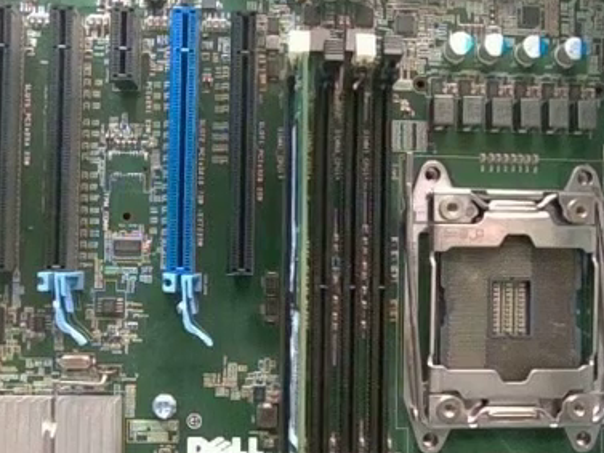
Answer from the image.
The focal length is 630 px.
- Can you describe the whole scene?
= A green circuit board fills the view, with long vertical slots on the left, one of them bright blue, and tall memory slots in the middle. On the right, a silver metal frame surrounds an empty socket, with small capacitors and square components above it. A pale grey finned block sits in the lower left corner, and part of a white Dell logo shows along the bottom edge.
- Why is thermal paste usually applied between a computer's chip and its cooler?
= It fills tiny air gaps so that heat passes to the cooler more easily.
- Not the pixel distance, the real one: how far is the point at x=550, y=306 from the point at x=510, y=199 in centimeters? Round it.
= 4
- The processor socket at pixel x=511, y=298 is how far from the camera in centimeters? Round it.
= 23
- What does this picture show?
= It shows a close view of a green computer motherboard with expansion slots, memory slots and an empty processor socket.
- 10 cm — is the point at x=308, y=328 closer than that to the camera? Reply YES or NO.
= NO
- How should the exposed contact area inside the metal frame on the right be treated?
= Avoid touching the contacts.
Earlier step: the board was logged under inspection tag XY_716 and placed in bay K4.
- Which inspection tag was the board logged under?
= The board was logged under inspection tag XY_716.
